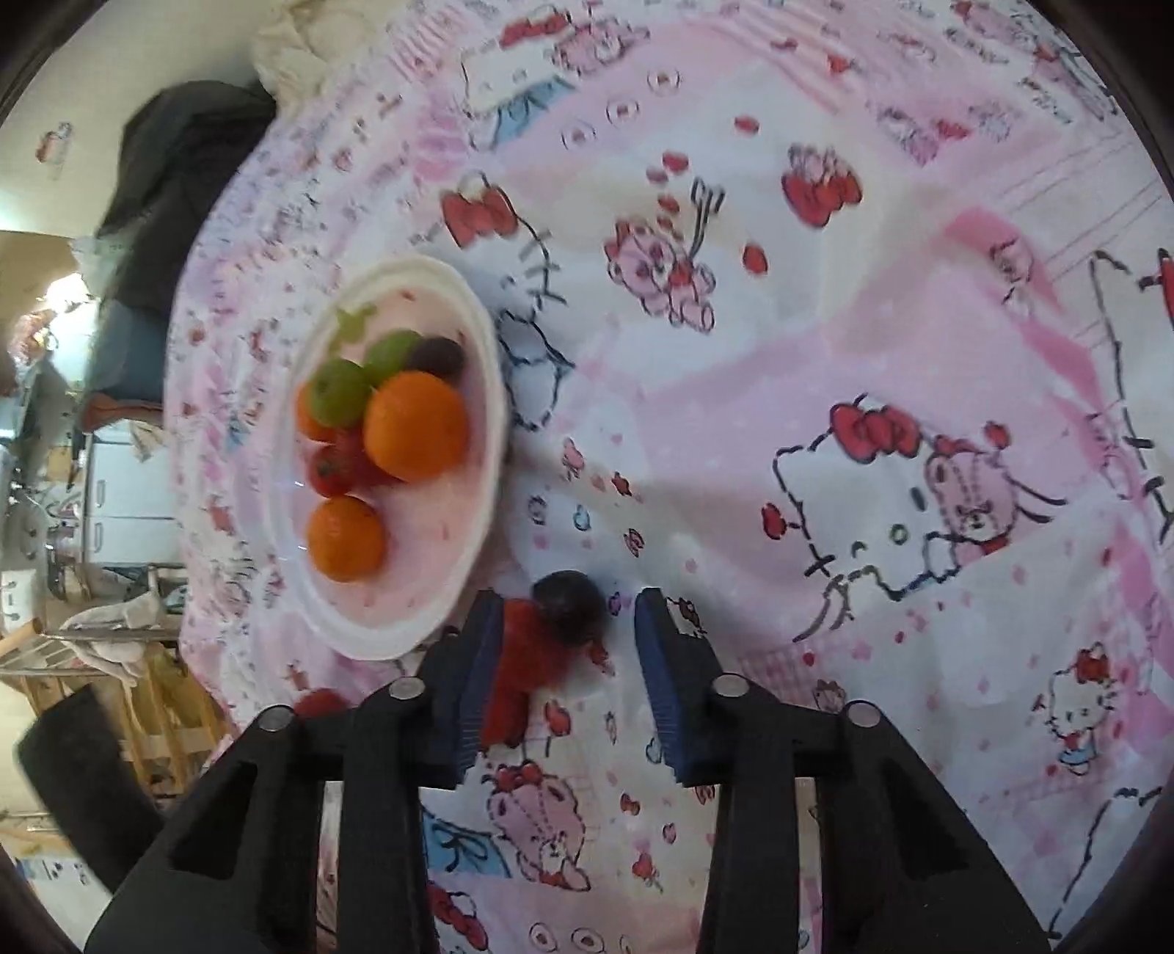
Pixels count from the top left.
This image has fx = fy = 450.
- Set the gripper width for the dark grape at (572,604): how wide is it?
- 0.019 m.
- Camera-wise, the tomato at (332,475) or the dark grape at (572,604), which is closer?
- The dark grape.
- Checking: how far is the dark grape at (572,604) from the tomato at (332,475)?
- 0.143 m.
